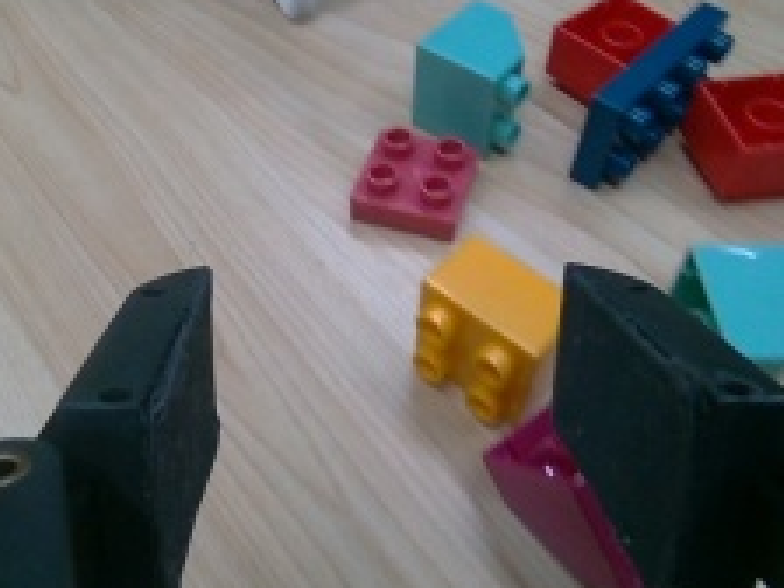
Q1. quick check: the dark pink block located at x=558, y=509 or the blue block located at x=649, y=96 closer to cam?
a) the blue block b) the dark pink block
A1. b

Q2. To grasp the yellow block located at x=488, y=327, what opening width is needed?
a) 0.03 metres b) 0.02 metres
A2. a

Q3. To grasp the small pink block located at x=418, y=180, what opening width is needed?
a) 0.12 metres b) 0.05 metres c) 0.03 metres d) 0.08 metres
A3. c

